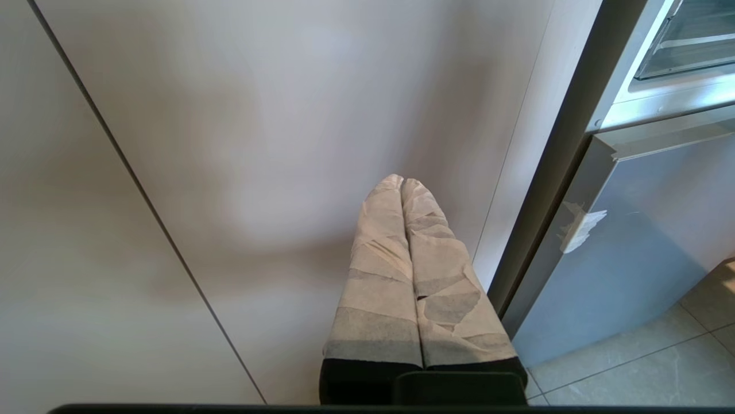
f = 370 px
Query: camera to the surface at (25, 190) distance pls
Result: 0.34 m
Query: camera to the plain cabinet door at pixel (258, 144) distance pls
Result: 0.39 m
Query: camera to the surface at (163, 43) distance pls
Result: 0.30 m
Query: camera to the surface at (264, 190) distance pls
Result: 0.43 m
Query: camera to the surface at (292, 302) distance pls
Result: 0.61 m
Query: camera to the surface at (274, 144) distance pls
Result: 0.40 m
